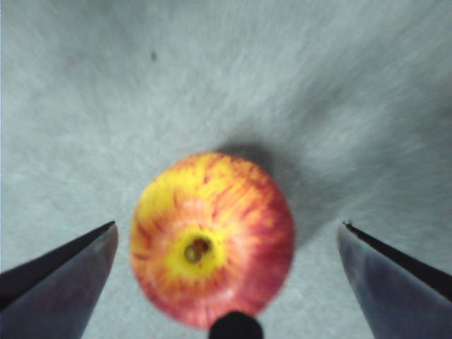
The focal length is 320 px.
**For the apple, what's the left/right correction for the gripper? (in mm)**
left: 7 mm

